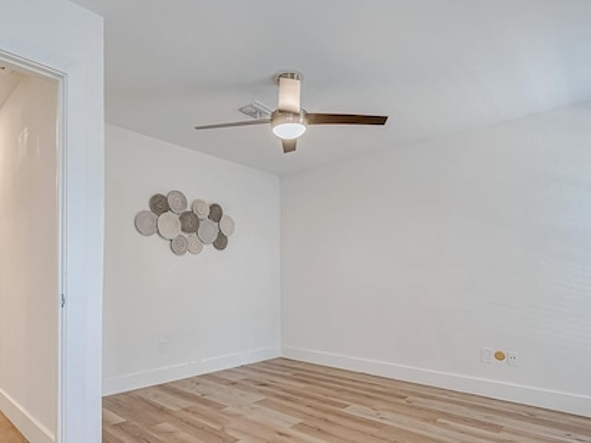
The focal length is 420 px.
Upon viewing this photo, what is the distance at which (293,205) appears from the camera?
17.3 feet

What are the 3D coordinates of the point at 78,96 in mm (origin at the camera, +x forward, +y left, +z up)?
(2070, 1127, 644)

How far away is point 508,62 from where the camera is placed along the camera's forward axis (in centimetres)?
279

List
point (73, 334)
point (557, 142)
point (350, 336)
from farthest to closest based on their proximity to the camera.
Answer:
point (350, 336) → point (557, 142) → point (73, 334)

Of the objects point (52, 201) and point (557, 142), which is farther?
point (557, 142)

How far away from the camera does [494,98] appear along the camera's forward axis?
3.34 metres

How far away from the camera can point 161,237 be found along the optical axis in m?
4.03

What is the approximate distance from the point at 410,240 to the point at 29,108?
3.46 meters

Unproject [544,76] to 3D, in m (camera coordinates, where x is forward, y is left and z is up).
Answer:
(3.02, -1.65, 0.96)

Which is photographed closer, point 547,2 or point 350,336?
point 547,2

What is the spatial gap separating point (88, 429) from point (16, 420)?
1051 mm

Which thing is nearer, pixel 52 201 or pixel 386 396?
pixel 52 201

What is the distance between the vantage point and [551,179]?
3.58 meters

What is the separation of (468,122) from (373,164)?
3.40ft

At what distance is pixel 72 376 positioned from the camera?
1960 mm

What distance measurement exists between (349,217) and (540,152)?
6.04 feet

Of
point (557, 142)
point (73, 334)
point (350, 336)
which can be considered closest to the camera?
point (73, 334)

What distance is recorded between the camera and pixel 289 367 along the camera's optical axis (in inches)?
183

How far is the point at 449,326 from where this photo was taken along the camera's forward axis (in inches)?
156

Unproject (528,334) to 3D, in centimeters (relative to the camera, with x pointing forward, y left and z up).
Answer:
(358, -189, -94)

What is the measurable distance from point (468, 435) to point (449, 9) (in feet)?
8.50

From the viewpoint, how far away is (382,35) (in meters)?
2.42

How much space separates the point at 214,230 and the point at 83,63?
261cm
